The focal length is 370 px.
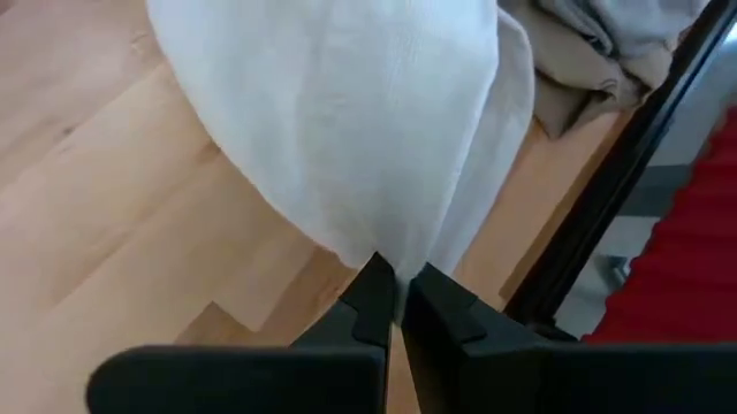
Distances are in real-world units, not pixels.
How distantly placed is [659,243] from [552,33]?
155 millimetres

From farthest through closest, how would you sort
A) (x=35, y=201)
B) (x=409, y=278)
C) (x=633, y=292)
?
(x=633, y=292), (x=35, y=201), (x=409, y=278)

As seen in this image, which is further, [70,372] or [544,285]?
[544,285]

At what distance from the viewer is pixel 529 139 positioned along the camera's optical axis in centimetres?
26.6

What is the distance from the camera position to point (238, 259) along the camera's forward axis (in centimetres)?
18.6

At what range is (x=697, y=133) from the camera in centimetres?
30.8

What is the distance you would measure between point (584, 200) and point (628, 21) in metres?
0.122

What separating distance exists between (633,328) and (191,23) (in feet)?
0.926

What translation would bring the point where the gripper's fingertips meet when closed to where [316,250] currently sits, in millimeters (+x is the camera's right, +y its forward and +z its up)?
(-38, 94, -4)

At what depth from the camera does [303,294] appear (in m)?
0.201

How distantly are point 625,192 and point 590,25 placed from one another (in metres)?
0.125

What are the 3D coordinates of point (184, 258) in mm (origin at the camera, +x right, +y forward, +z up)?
(-86, 176, -24)

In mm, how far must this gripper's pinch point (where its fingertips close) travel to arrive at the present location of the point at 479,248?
156

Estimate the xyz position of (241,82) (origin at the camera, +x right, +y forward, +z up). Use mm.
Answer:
(-55, 163, 55)

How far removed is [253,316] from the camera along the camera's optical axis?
19.0 cm

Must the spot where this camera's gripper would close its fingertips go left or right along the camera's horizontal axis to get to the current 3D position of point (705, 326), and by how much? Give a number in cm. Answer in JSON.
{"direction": "right", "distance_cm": 16.3}

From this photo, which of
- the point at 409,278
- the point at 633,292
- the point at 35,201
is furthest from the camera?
the point at 633,292

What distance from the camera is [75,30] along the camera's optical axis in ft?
0.512

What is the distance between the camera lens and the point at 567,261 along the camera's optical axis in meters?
0.261

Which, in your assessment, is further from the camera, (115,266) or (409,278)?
(115,266)

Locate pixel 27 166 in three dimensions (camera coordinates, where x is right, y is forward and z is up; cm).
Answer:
(-13.8, 15.0, 1.7)

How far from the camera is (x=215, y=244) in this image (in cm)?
18.2

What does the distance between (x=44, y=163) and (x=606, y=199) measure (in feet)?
1.097

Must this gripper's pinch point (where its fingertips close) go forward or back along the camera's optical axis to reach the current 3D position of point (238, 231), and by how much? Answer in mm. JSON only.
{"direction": "forward", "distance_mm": 77}

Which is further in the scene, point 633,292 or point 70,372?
point 633,292

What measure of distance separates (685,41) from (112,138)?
435mm

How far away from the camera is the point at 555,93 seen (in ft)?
0.832
